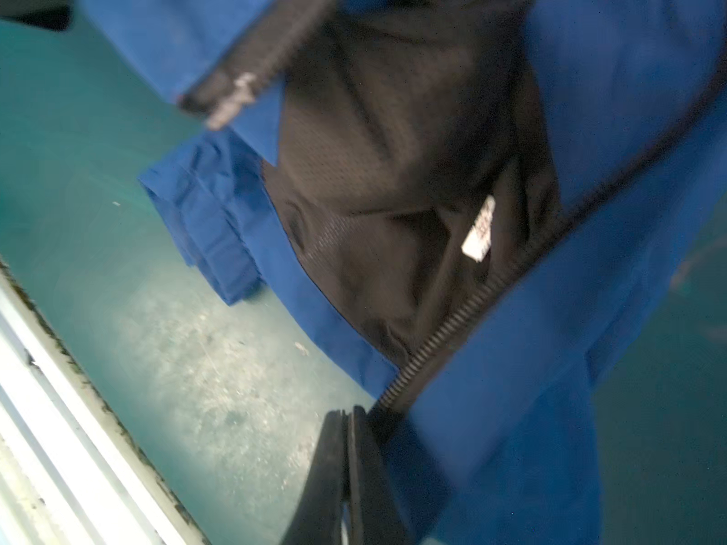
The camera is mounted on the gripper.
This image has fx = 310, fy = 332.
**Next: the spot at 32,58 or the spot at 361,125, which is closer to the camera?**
spot at 361,125

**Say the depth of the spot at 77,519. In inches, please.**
8.2

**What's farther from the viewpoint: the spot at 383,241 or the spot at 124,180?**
spot at 124,180

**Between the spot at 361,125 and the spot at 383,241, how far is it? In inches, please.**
3.1

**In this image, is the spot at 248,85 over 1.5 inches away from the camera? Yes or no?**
yes

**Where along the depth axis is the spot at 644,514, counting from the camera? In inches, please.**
8.2

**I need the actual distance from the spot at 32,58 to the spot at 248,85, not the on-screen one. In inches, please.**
15.3

